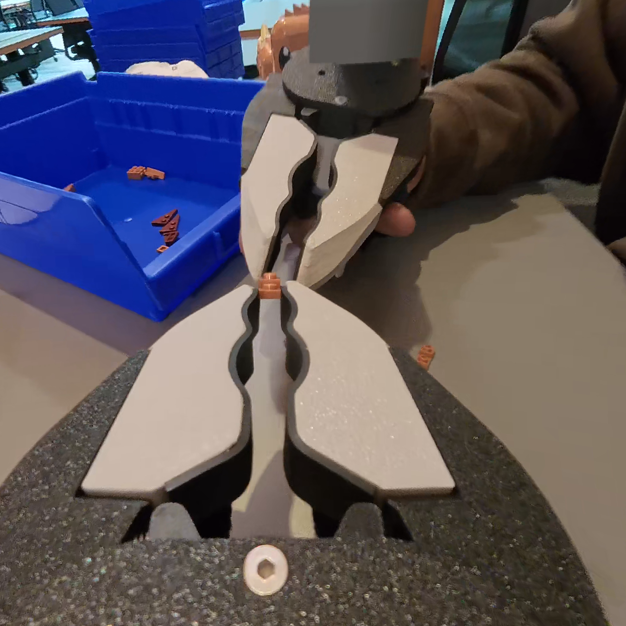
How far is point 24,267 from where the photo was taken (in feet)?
0.997

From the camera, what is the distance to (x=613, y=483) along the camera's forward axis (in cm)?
18.4

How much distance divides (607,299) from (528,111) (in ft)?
0.544

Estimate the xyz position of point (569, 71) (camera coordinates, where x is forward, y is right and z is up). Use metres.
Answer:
(0.335, 0.205, 0.197)

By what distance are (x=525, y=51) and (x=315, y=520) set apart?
0.406 m

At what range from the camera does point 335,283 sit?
285mm

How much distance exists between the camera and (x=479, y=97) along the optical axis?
317mm

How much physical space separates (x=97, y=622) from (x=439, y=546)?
0.047 metres

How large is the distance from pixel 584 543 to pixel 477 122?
0.286 m

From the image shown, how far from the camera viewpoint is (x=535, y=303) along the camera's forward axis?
26.9cm

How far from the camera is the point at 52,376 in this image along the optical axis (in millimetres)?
220

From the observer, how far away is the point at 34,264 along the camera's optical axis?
0.293 meters

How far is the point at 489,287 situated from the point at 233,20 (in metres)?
0.925

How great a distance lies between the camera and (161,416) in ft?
0.240

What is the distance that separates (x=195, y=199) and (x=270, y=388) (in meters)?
0.252

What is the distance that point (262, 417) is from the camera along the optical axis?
203mm

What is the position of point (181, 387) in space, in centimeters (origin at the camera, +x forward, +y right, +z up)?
(8.0, -3.0, -1.7)

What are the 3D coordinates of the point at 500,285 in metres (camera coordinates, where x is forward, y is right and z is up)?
(0.283, 0.129, 0.019)
